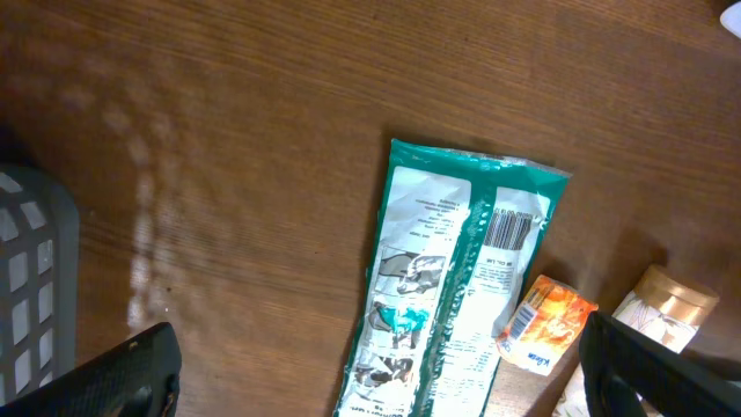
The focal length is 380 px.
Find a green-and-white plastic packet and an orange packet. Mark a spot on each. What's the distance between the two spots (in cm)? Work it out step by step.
Green-and-white plastic packet: pixel (469, 202), depth: about 28.1 cm
Orange packet: pixel (547, 323), depth: about 29.7 cm
Gap across the image: about 11.7 cm
Depth gap = 29.7 - 28.1 = 1.6 cm
Distance = sqrt(gap across the image^2 + depth gap^2) = sqrt(11.7^2 + 1.6^2) = 11.8 cm
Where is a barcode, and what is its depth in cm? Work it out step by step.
Pixel: (511, 224)
Opposite edges: (504, 248), (513, 211)
Apparent size = sqrt((513 - 504)^2 + (248 - 211)^2) = 38 px
Physical size: about 3.0 cm
Depth = focal length * physical size / apparent size = 380 * 3.0 / 38 = 30.0 cm
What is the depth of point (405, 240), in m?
0.29
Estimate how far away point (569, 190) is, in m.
0.30
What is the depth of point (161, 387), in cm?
8.8
